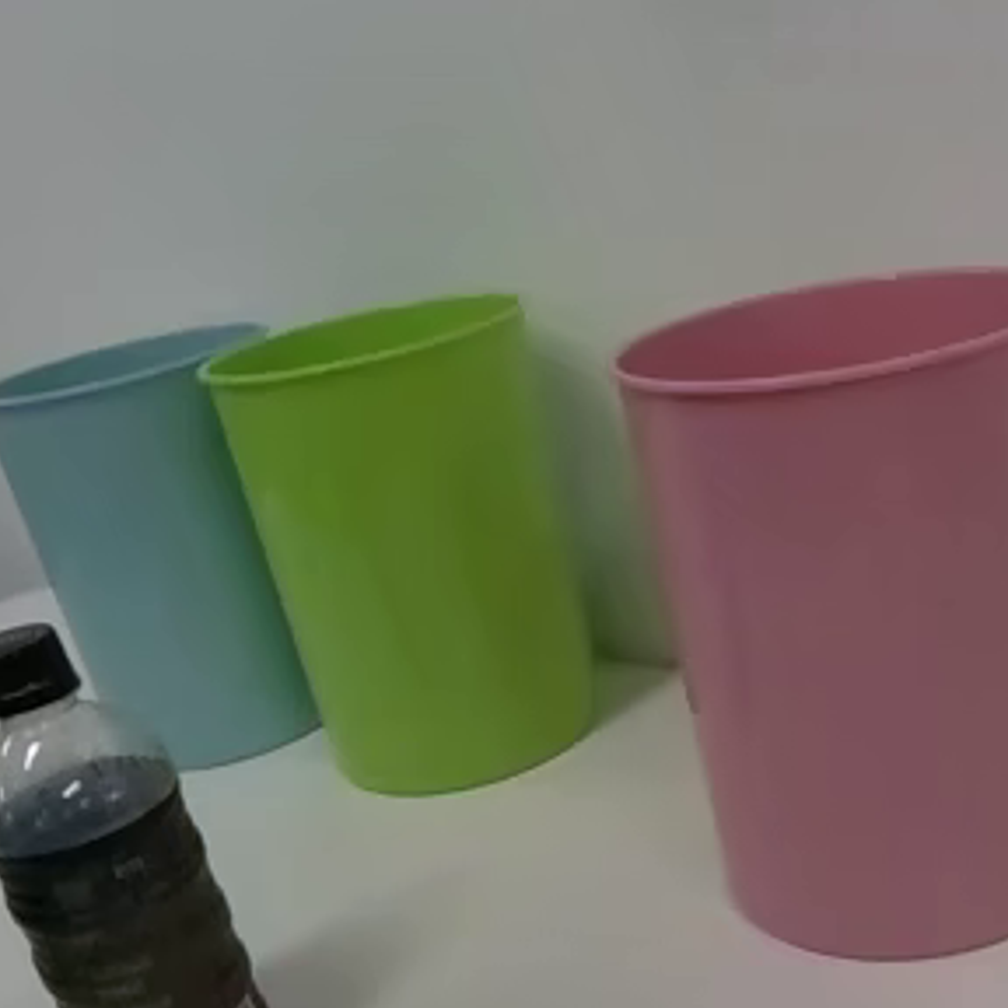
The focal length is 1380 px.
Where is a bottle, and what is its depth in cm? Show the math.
Pixel: (117, 883)
Edge pixels: (13, 913), (198, 829)
Apparent size = sqrt((198 - 13)**2 + (913 - 829)**2) = 203 px
True size ~ 6.6 cm
Depth = focal length * true size / apparent size = 1380 * 6.6 / 203 = 44.9 cm
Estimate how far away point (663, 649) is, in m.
0.80
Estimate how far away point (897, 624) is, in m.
0.46
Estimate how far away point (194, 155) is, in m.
0.84
